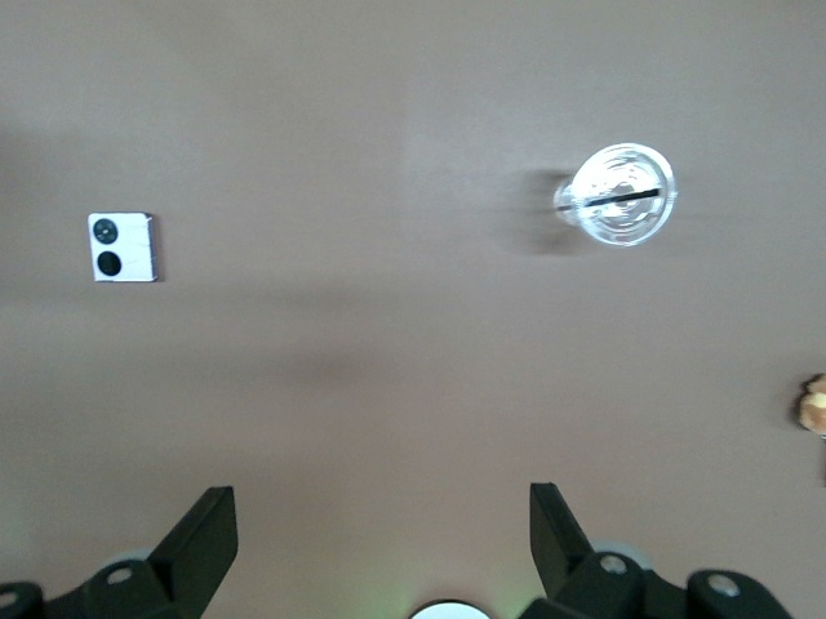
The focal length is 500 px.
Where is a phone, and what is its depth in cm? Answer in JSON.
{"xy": [124, 246], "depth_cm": 61.5}
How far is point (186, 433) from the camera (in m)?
0.68
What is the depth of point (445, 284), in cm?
63.2
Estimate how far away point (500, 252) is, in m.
0.62
